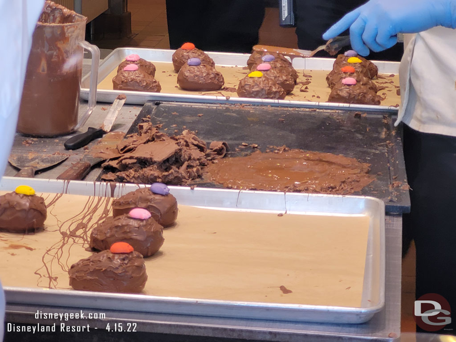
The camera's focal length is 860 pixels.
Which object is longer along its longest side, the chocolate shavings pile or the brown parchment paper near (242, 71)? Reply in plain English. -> Physically, out of the brown parchment paper near (242, 71) and the chocolate shavings pile, the larger is the brown parchment paper.
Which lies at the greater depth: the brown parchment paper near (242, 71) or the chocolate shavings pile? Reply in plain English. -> Between the brown parchment paper near (242, 71) and the chocolate shavings pile, the greater distance from the camera belongs to the brown parchment paper.
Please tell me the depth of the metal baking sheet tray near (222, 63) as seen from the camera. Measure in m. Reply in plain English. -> The metal baking sheet tray near (222, 63) is at a depth of 1.97 metres.
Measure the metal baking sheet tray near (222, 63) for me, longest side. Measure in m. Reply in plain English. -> Tip to tip, the metal baking sheet tray near (222, 63) measures about 0.67 metres.
